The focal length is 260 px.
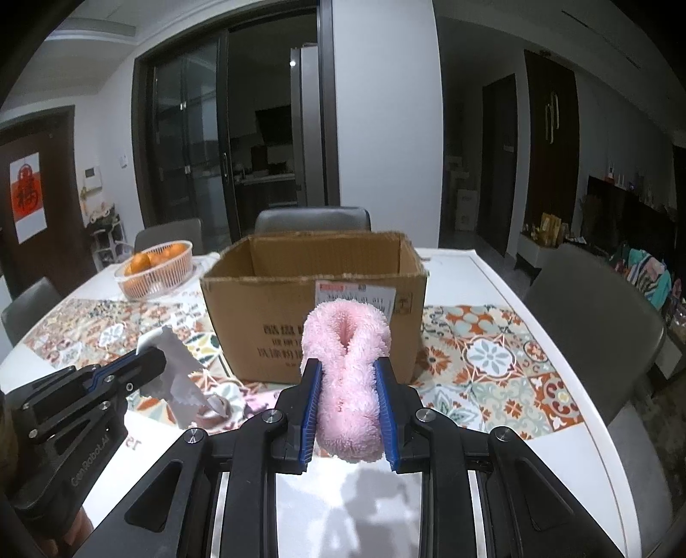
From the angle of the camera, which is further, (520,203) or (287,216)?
(520,203)

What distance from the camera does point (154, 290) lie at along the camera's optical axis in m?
0.531

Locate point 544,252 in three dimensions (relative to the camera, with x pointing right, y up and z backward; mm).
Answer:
(1666, 367, -1753)

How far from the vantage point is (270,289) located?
9.49 inches

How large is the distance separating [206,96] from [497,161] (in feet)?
9.874

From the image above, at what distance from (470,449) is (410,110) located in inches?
59.73

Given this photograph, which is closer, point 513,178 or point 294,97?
point 294,97

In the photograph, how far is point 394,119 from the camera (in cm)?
116.8

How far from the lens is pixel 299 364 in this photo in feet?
0.951

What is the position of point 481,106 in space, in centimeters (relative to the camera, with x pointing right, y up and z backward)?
(174.7, 245.5, -244.2)

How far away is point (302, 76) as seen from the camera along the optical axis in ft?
3.980

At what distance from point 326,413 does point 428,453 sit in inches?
1.84

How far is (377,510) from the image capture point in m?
0.176

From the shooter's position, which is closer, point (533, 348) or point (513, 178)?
point (533, 348)

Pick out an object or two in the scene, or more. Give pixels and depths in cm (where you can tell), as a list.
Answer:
- fluffy pink towel (347, 365): 11.2 cm
- white cloth (180, 378)
- box (309, 309)

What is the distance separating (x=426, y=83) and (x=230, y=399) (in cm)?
158.4

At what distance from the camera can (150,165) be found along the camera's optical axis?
1.421m

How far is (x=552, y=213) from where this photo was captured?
1.916 m
